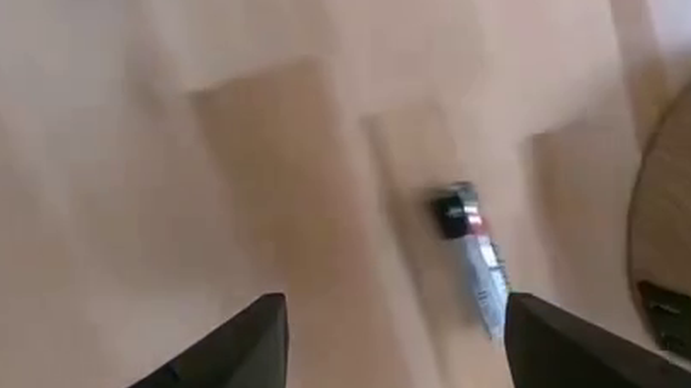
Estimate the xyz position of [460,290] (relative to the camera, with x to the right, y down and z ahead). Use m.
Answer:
(0.038, 0.032, 0.183)

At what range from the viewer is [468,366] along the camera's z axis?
0.613ft

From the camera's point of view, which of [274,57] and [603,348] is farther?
[274,57]

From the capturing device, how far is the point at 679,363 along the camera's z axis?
0.20 metres

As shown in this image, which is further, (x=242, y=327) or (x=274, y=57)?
(x=274, y=57)

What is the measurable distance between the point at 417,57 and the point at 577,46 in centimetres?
5.6

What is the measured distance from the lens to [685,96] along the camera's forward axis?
191mm

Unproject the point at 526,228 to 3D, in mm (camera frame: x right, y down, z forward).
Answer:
(61, 12, 187)

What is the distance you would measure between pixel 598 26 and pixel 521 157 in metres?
0.05

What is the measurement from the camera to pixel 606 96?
0.19 m

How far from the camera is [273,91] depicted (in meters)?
0.16

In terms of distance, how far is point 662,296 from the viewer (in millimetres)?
185

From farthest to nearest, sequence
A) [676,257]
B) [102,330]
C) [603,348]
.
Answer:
[676,257]
[102,330]
[603,348]

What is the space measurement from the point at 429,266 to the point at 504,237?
28 mm

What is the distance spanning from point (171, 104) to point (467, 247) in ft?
0.33

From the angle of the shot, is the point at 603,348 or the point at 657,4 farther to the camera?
the point at 657,4

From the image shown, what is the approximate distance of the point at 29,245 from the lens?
149 mm

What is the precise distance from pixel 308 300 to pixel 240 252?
26 millimetres

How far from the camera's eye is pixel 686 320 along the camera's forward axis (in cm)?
17.8

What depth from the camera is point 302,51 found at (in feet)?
0.53

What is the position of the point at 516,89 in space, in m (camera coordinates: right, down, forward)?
(0.055, -0.034, 0.180)

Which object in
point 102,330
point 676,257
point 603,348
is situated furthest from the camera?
point 676,257

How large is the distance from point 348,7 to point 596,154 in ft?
0.32
